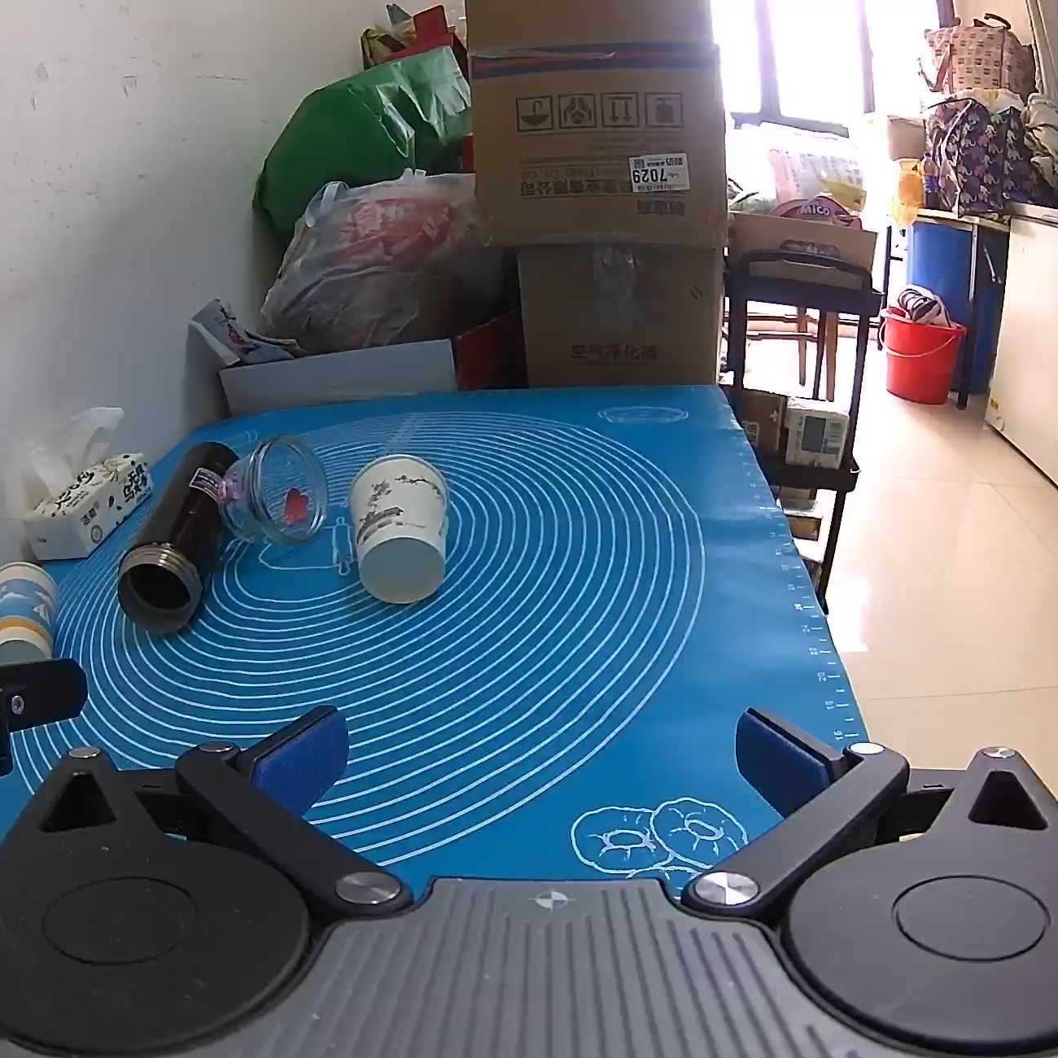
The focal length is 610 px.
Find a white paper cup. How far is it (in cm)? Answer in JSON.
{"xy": [398, 497], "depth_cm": 35.3}
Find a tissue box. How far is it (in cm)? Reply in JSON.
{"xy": [72, 523], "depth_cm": 42.6}
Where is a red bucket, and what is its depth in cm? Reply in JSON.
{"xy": [922, 351], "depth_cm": 176.4}
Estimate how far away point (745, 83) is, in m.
2.122
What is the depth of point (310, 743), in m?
0.111
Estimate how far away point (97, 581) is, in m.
0.413
